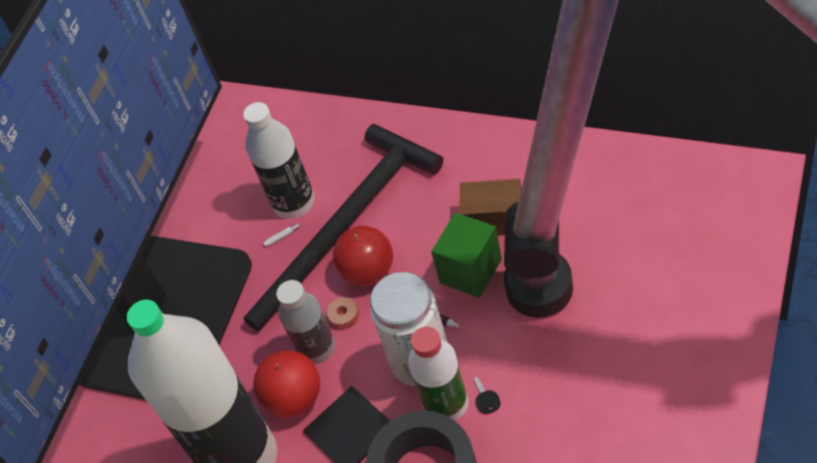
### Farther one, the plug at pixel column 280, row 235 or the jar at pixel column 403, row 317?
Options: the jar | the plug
the plug

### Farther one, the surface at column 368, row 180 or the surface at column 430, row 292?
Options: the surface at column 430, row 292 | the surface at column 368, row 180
the surface at column 368, row 180

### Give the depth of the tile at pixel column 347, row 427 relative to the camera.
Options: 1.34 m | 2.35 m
1.34 m

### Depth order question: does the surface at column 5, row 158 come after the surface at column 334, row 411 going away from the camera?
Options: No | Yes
No

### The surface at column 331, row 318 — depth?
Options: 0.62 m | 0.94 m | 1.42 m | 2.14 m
1.42 m

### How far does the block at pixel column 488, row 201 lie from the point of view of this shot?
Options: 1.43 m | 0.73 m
1.43 m

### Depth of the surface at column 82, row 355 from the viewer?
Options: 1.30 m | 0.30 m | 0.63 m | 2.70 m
1.30 m

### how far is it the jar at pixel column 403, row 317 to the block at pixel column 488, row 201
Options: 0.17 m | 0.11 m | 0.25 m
0.25 m

